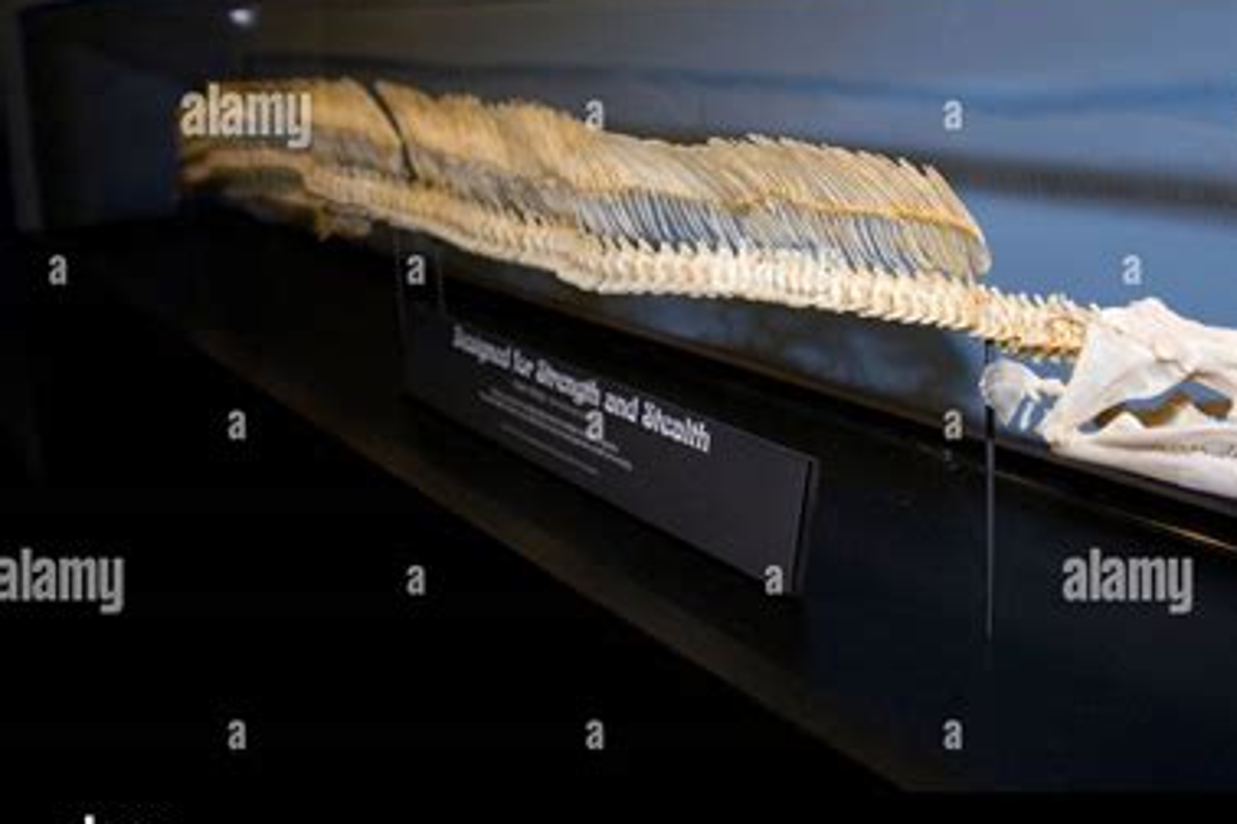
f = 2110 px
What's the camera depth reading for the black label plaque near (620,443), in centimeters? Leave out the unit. 98.3
